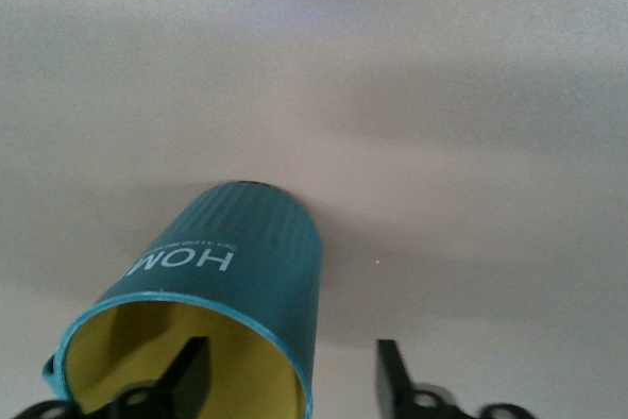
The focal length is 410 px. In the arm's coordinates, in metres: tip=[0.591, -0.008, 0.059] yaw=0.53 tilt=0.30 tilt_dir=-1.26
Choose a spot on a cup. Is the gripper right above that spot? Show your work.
Cup: pixel (240, 254)
Going straight down, the gripper lands at: (295, 357)
Error right in the picture ≈ -0.017 m
Error up in the picture ≈ 0.047 m
Picture right, in the arm's axes = (cos(yaw), sin(yaw)) = (cos(0.53), sin(0.53)) = (0.863, 0.506)
Picture up, in the arm's axes = (-sin(yaw), cos(yaw)) = (-0.506, 0.863)
Move = error right × picture right + error up × picture up = -0.017 × (0.863, 0.506) + 0.047 × (-0.506, 0.863) = (-0.038, 0.032) m
New position = tip + move = (0.591, -0.008) + (-0.038, 0.032) = (0.553, 0.024) m
Distance to move = √((-0.038)² + 0.032²) = 0.050 m
Lined up (within 0.02 m)? 0.050 ≥ 0.02, so no
